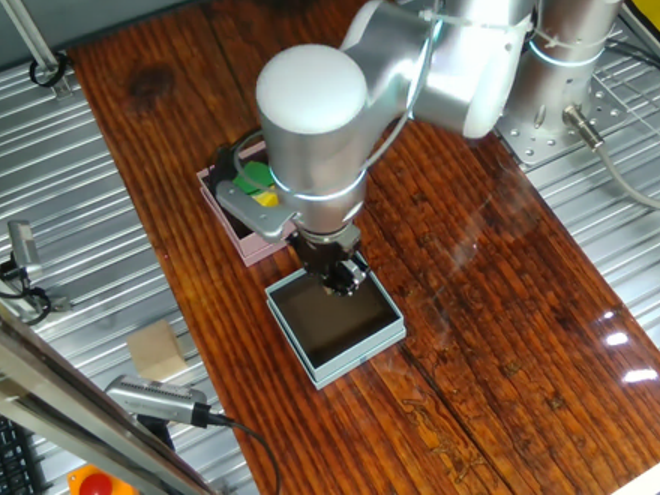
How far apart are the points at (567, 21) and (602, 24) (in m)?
0.053
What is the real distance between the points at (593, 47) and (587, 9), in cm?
8.8
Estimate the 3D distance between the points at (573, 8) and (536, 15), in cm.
8.1
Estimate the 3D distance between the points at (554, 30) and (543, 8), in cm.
3.7
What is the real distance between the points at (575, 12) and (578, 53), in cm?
8.3
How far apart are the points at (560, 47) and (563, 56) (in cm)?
1.9
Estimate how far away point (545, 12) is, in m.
1.030
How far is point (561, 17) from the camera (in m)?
1.009
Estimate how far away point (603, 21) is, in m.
1.012
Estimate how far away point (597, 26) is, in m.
1.015
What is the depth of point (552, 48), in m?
1.065
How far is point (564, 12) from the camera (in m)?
1.001
